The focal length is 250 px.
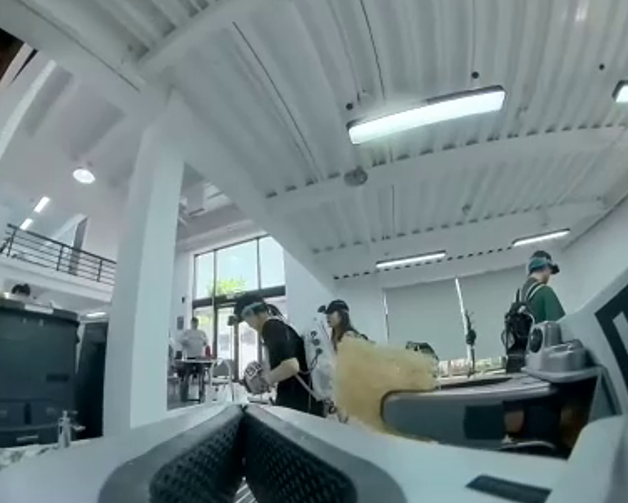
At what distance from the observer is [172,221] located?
1359 mm

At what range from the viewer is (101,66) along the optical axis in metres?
1.02

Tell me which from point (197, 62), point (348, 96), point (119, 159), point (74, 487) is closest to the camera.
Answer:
point (74, 487)

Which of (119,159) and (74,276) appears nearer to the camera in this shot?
(119,159)

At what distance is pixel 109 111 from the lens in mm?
1857

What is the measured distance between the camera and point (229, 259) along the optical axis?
15.752ft

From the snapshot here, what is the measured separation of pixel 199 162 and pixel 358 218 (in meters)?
2.47

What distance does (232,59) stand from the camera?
1.54 metres

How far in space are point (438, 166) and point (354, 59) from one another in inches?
58.53

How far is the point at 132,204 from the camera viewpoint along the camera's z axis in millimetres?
1245

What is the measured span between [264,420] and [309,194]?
9.993 ft

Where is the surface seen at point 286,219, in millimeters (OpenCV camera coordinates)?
(-380, -456, 3605)

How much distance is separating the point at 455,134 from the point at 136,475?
319.9cm

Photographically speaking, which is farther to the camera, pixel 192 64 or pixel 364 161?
pixel 364 161

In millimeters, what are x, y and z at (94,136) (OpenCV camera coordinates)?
(-2320, -1413, 2026)

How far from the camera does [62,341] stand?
782 mm

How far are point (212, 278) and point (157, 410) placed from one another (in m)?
3.86

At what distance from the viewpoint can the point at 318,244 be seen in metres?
4.51

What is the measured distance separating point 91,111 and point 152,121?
1.18 m

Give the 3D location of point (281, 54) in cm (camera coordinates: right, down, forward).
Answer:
(-14.9, -142.1, 160.9)

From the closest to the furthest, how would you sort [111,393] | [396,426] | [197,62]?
1. [396,426]
2. [111,393]
3. [197,62]

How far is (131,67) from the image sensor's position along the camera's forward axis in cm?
118.6

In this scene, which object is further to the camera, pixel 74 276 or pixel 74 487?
pixel 74 276
